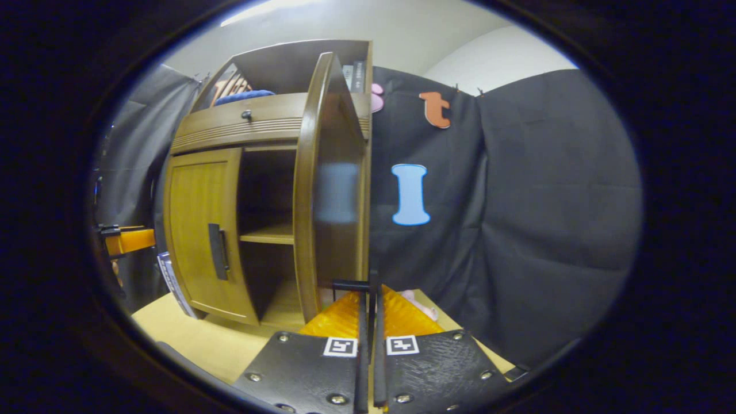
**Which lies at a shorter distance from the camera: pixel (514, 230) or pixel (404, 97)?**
pixel (514, 230)

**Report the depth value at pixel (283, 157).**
40.2 cm

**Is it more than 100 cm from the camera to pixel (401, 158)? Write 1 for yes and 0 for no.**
0

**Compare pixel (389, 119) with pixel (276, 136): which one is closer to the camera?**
pixel (276, 136)

